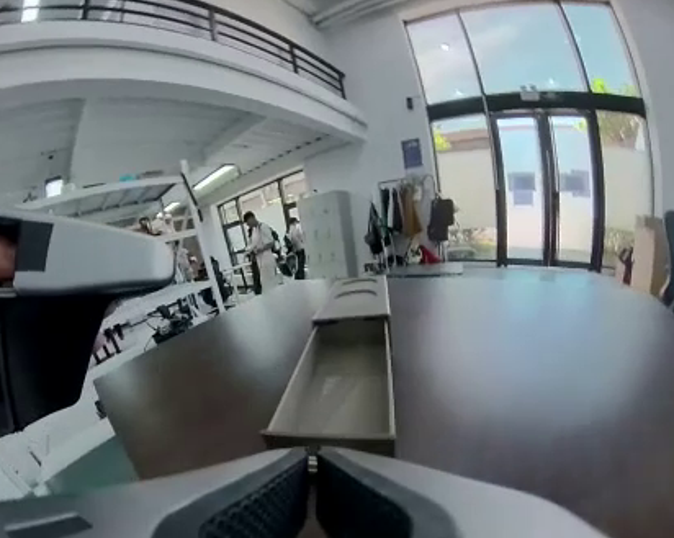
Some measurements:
Has pixel x=463, y=175 got more than 780 centimetres of space between it and the camera? True or false?
false
Find the depth of pixel x=126, y=421. (Unit: centimeters)
roughly 25.5 centimetres
I wonder if the box at x=354, y=295 is further away from the camera than pixel x=530, y=422. True or false?
true
Please compare pixel x=92, y=216 and pixel x=414, y=326 and say which is nearer to the camera.
pixel x=414, y=326
what is distance between the box at x=354, y=295 and pixel x=525, y=234
(Unit: centimeters)
roughly 453.4 centimetres
Estimate the distance between the camera and pixel x=525, y=234. (Unit: centimeters)
roughly 372.0 centimetres
I'd like the distance from the camera to pixel x=368, y=208. (Unit: centimeters)
roughly 463.7 centimetres
